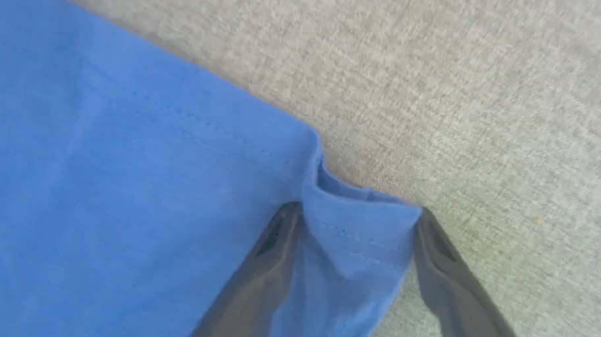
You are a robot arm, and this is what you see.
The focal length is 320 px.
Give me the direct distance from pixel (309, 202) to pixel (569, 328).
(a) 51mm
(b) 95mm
b
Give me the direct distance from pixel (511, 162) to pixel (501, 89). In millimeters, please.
23mm
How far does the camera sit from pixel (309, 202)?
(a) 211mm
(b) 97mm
b
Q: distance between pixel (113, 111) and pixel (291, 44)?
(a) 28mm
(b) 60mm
b
